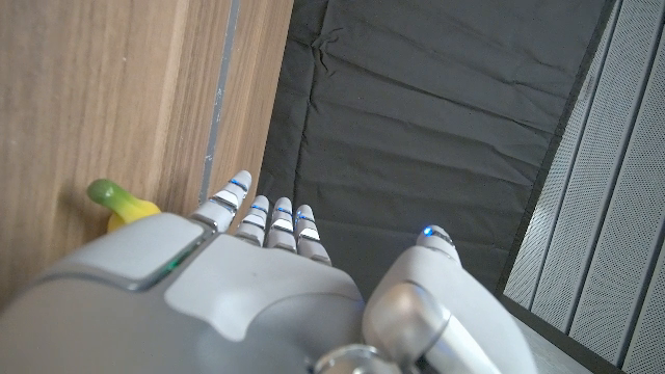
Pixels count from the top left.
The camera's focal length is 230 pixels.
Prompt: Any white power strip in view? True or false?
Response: false

Prompt: Estimate the camera's range to the toy banana. Use a full sentence.
Response: The distance from the camera to the toy banana is 10.9 cm.

